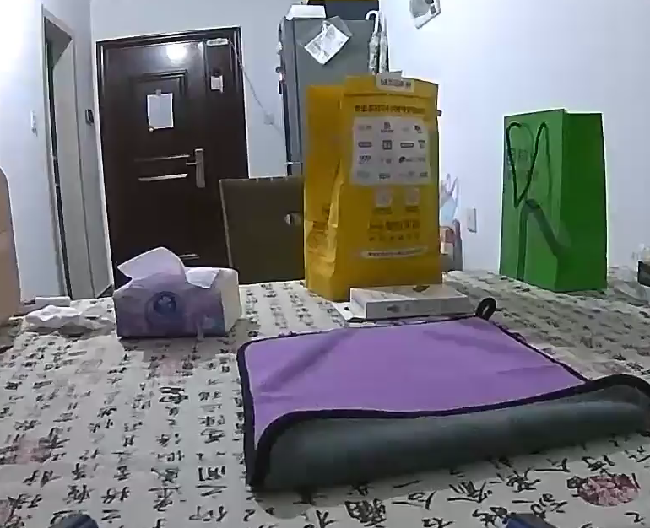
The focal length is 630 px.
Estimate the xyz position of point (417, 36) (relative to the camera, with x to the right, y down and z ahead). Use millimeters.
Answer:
(432, -1079, 2821)

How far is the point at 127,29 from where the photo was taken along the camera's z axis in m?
4.80

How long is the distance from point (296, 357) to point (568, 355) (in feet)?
0.88

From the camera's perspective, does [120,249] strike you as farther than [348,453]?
Yes

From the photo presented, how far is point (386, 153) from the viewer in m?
0.83

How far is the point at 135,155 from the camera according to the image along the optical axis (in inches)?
194.38

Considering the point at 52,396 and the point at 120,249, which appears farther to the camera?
the point at 120,249

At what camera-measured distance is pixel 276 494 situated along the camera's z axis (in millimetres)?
351

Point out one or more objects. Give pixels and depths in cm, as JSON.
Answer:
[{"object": "white box", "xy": [412, 305], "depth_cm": 75.7}, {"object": "tissue pack", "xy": [176, 299], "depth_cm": 70.6}, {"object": "yellow bag", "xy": [369, 191], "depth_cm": 84.2}, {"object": "green bag", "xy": [556, 199], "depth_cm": 87.9}, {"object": "calligraphy-print tablecloth", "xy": [138, 444], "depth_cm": 42.5}, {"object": "purple towel", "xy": [407, 368], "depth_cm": 55.5}]

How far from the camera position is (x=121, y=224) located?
497.7 cm

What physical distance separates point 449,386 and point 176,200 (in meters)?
4.73

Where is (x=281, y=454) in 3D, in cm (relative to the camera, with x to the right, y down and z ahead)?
(-2.5, 11.0, 35.4)

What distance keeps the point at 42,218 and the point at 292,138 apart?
1506 millimetres

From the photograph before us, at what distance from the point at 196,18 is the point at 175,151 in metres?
1.13

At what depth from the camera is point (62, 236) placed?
3.99m

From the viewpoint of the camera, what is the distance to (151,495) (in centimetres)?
35.1

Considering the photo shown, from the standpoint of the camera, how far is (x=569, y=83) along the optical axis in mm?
1555
